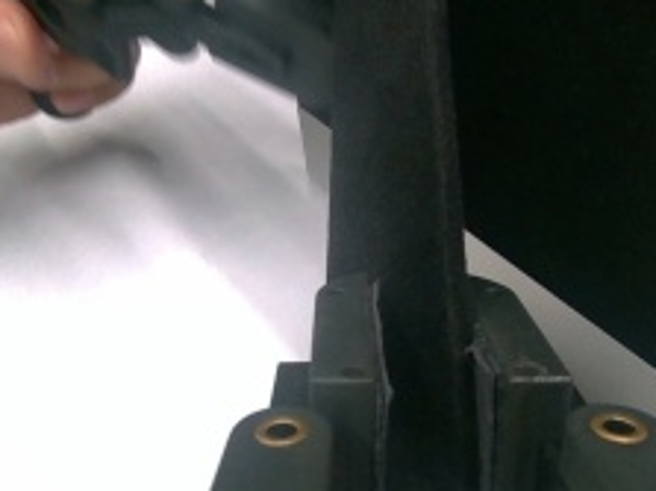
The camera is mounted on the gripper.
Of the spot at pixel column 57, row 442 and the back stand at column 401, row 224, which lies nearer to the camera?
the back stand at column 401, row 224

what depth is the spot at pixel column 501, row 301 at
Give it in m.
0.091m

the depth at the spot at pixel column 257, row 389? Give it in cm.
17.6cm

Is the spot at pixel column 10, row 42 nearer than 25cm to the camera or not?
yep

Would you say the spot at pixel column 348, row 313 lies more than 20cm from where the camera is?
nope

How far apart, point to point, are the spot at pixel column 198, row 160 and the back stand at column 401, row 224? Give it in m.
0.174m

